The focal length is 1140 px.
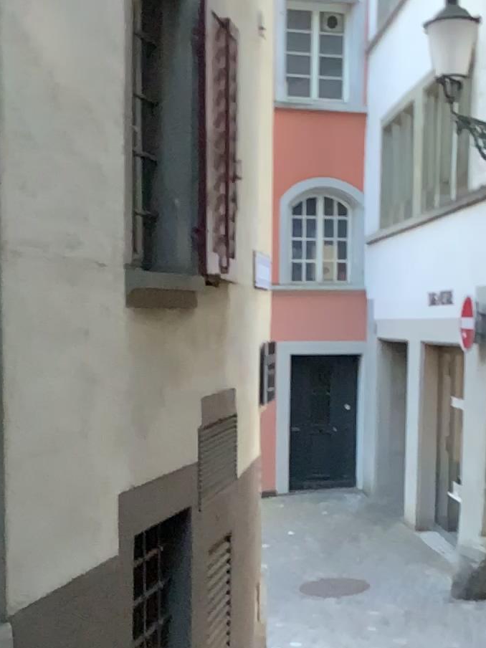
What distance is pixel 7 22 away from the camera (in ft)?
10.4

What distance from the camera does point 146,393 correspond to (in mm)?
4668

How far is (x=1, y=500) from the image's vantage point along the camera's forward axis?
3.24 metres

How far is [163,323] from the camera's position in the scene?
482cm

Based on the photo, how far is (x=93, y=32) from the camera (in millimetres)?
3992

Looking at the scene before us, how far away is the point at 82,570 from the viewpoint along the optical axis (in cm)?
386

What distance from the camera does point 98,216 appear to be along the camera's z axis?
3986 mm

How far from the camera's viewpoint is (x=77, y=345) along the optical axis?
3741mm
